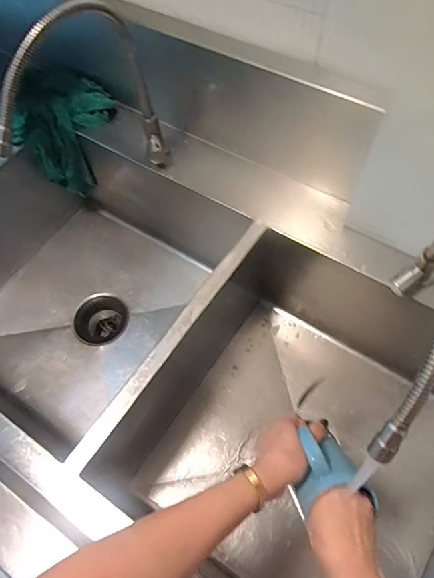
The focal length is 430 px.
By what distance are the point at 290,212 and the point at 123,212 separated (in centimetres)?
39.1

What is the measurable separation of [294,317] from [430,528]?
41.1cm

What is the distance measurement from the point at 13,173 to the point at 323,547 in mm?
760

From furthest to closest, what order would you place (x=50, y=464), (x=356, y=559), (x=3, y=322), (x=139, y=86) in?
(x=3, y=322) > (x=139, y=86) > (x=50, y=464) > (x=356, y=559)

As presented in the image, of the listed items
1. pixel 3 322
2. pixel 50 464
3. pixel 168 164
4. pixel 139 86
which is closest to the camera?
pixel 50 464

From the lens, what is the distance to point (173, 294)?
85.2 cm

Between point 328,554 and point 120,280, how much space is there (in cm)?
64.5

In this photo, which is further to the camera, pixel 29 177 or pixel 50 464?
pixel 29 177

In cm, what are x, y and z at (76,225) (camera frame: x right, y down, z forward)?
(-30.3, -13.5, 93.2)

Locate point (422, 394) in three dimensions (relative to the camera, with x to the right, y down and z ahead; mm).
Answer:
(163, 84, 333)

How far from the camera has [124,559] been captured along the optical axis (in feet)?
0.988

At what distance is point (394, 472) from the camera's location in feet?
2.229

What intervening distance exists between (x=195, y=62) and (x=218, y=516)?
26.37 inches

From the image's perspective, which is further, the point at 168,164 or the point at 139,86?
the point at 168,164

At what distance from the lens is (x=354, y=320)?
77.2 centimetres

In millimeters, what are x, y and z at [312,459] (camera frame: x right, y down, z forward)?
(101, 179, 438)

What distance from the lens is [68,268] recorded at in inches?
35.02

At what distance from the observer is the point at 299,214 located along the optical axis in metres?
0.672

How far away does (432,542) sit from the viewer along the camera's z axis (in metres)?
0.625

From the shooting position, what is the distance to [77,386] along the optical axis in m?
0.794

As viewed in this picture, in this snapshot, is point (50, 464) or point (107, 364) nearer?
point (50, 464)

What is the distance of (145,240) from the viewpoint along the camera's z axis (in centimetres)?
91.5

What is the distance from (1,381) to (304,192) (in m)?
0.643
